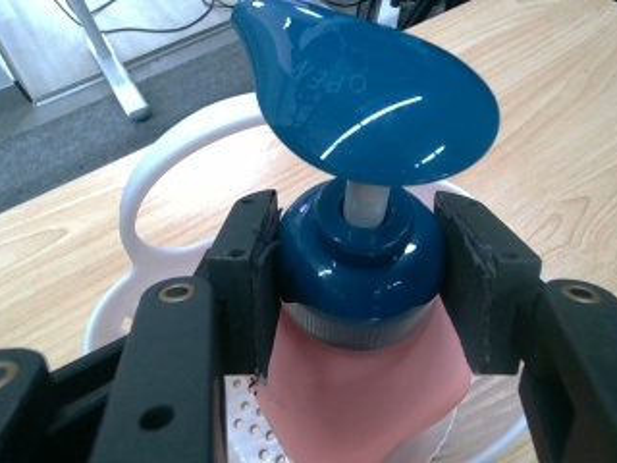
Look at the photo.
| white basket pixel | x=149, y=180 |
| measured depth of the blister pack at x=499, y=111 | No blister pack visible. |
